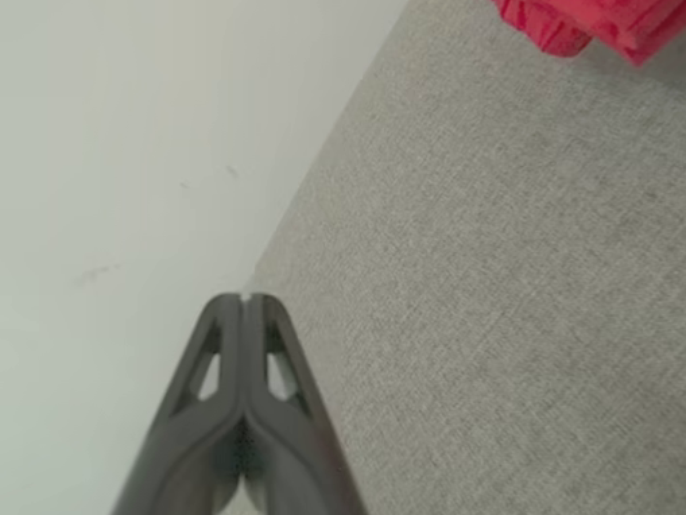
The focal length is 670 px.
<question>How far off is the spot at pixel <479, 426> from whoever took this picture? Tell me briefly.</question>
<answer>Roughly 22 centimetres from the viewpoint.</answer>
<question>Can you tell how far the spot at pixel <605, 341> is from the camera? Tell me briefly.</question>
<answer>19 centimetres, roughly.</answer>
<question>what depth is the spot at pixel <417, 410> at
Answer in a sentence.</question>
<answer>It's about 25 centimetres away.</answer>
